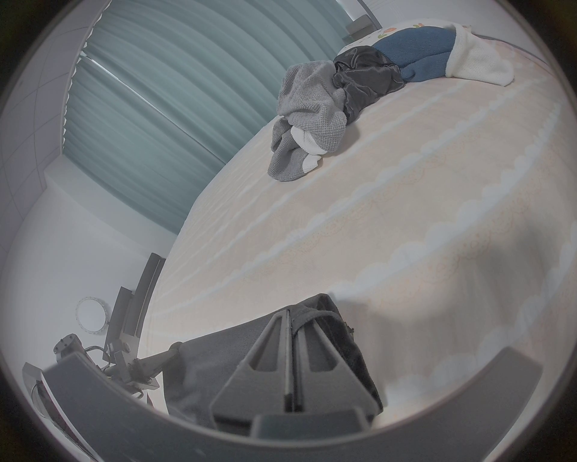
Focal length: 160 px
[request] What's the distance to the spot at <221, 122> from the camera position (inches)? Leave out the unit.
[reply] 44.4
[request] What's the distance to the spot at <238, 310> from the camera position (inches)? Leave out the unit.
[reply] 6.7
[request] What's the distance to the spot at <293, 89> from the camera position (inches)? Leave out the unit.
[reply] 7.9
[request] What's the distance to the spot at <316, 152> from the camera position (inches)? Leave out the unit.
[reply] 8.2
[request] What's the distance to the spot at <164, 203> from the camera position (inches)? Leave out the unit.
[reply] 70.1
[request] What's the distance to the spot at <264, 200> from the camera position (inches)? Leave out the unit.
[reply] 10.7
